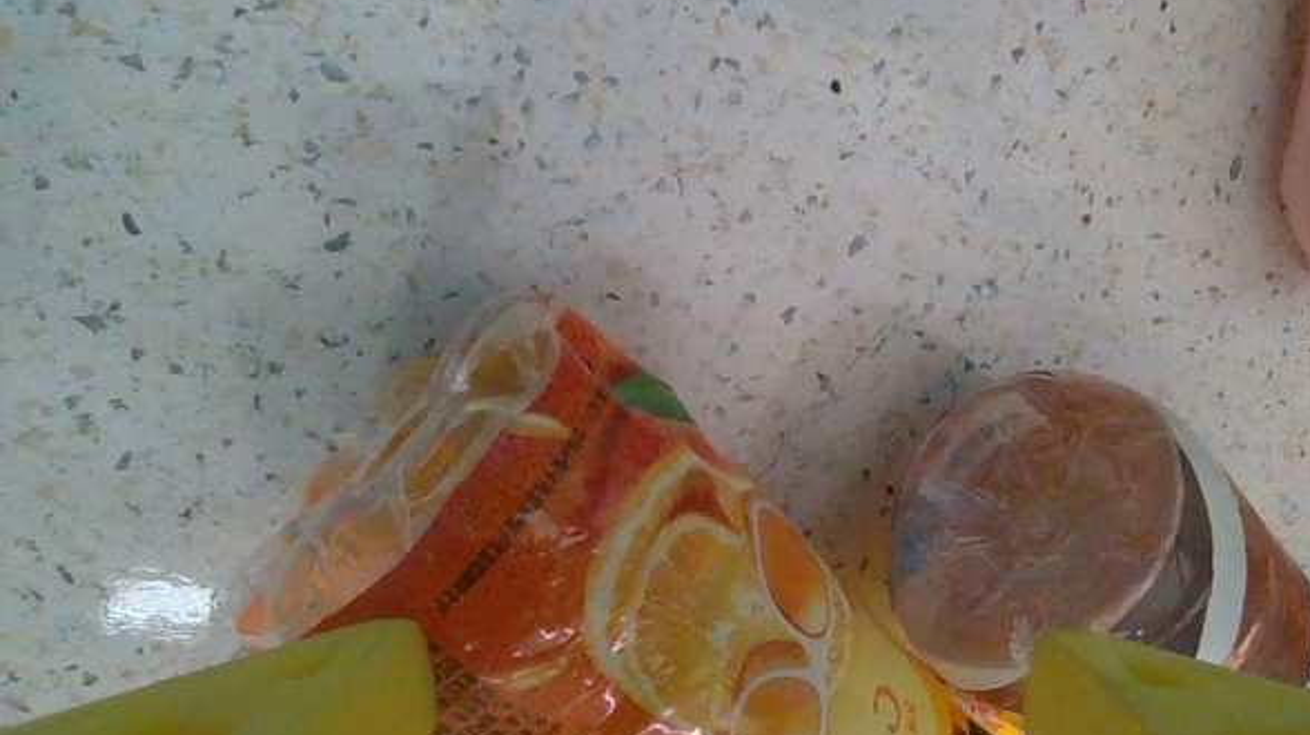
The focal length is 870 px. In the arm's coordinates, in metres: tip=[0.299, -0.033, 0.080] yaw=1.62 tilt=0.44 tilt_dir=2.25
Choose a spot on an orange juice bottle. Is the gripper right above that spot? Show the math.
Orange juice bottle: pixel (665, 691)
Spot straight below the gripper: (688, 618)
Offset right in the image: about -0.004 m
Offset up in the image: about -0.008 m
Image right, in the arm's axes = (cos(yaw), sin(yaw)) = (cos(1.62), sin(1.62)) = (-0.049, 0.999)
Image up, in the arm's axes = (-sin(yaw), cos(yaw)) = (-0.999, -0.049)
Move = offset right * image right + offset up * image up = -0.004 * (-0.049, 0.999) + (-0.008) * (-0.999, -0.049) = (0.008, -0.004) m
Target = tip + move = (0.299, -0.033) + (0.008, -0.004) = (0.307, -0.037) m
Length of the move = sqrt(0.008^2 + (-0.004)^2) = 0.009 m
Lined up (within 0.02 m)? 0.009 < 0.02, so yes
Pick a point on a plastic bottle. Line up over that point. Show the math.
Plastic bottle: pixel (1061, 506)
Spot straight below the gripper: (688, 618)
Offset right in the image: about 0.068 m
Offset up in the image: about 0.000 m
Image right, in the arm's axes = (cos(yaw), sin(yaw)) = (cos(1.62), sin(1.62)) = (-0.049, 0.999)
Image up, in the arm's axes = (-sin(yaw), cos(yaw)) = (-0.999, -0.049)
Move = offset right * image right + offset up * image up = 0.068 * (-0.049, 0.999) + 0.000 * (-0.999, -0.049) = (-0.003, 0.068) m
Target = tip + move = (0.299, -0.033) + (-0.003, 0.068) = (0.296, 0.035) m
Length of the move = sqrt((-0.003)^2 + 0.068^2) = 0.068 m
Already lined up (within 0.02 m)? 0.068 >= 0.02, so no
